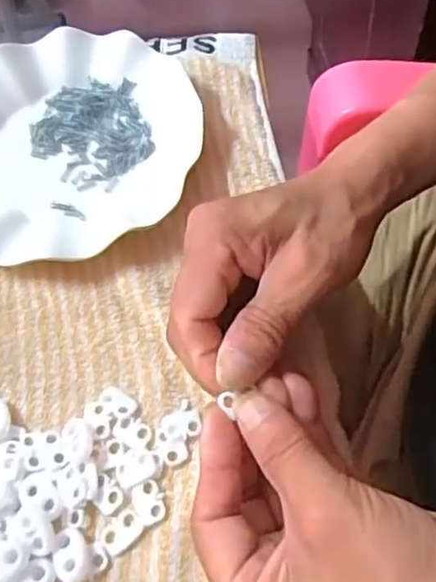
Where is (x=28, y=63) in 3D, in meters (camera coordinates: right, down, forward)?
(-0.136, -0.163, 0.415)

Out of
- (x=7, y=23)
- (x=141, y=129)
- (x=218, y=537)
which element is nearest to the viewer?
(x=218, y=537)

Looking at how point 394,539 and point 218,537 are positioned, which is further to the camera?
point 218,537

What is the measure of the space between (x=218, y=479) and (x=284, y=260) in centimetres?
9.1

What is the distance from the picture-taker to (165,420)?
1.043 feet

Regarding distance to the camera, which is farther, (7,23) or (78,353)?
(7,23)

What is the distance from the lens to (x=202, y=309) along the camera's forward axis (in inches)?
10.64

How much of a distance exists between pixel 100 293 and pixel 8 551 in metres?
0.129

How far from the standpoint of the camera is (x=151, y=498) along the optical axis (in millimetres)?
303

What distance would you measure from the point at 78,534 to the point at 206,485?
7.8 cm

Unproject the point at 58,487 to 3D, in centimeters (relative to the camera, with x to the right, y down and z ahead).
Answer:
(-7.5, 8.8, 30.5)

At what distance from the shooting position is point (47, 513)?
0.975 ft

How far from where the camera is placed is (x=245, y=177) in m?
0.380

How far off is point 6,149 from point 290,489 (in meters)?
0.284

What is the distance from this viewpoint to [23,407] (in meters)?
0.327

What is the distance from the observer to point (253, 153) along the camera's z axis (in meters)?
0.380

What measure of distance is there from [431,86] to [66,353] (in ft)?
0.799

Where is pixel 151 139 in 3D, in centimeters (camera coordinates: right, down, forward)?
(-4.3, -9.9, 38.6)

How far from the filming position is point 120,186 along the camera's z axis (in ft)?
1.234

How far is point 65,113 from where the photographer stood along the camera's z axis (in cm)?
40.3

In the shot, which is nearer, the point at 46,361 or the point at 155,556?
the point at 155,556

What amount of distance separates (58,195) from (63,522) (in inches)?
7.21

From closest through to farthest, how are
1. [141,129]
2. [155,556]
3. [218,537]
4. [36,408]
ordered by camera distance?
[218,537] < [155,556] < [36,408] < [141,129]
